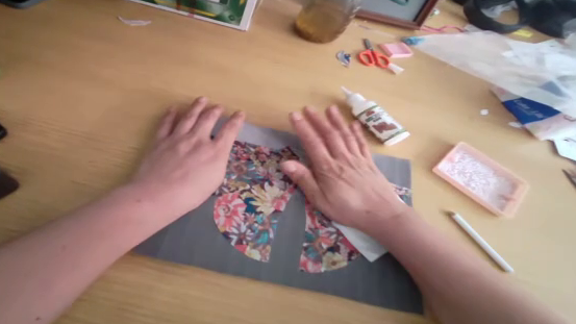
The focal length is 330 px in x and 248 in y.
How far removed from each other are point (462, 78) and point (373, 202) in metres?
0.385

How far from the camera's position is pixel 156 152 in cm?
28.8

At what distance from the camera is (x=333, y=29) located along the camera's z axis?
47.5 cm

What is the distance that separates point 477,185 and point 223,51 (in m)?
0.396

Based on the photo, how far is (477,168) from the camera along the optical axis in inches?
17.74

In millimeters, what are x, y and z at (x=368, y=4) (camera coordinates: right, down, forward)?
(147, -378, 558)

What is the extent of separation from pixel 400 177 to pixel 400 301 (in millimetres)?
157

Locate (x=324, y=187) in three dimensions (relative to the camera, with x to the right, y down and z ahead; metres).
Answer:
(0.032, 0.030, 0.332)

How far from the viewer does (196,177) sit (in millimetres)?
276

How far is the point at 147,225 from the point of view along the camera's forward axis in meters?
0.253

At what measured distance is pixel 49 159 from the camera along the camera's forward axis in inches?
11.02

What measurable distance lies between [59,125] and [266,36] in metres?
0.332

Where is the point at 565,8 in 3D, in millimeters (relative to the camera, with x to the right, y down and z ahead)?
(599, -446, 721)

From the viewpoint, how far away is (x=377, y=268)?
0.339 m

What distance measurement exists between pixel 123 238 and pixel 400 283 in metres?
0.248

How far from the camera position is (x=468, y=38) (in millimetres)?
628

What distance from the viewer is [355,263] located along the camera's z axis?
1.095 ft

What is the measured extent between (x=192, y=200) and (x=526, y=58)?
0.721m
